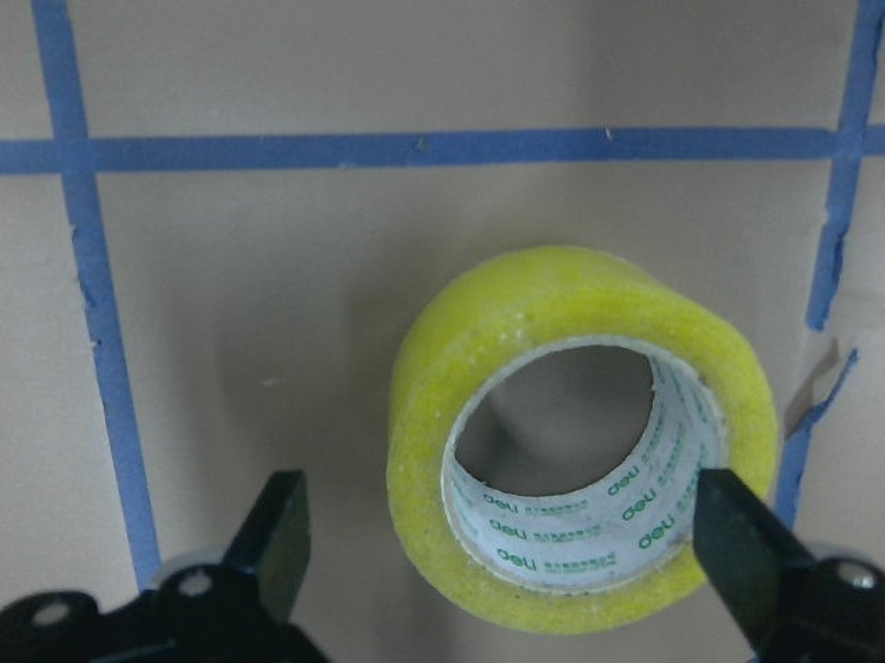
Sideways, where's the roll at 591,558 compared to the fingertips, in cm? Answer in JSON. Count right as positive.
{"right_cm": 3.1}
In the end effector frame, what up/down move lines me up with the roll at 591,558, in cm? Answer in JSON. Positive means up.
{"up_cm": -4.4}
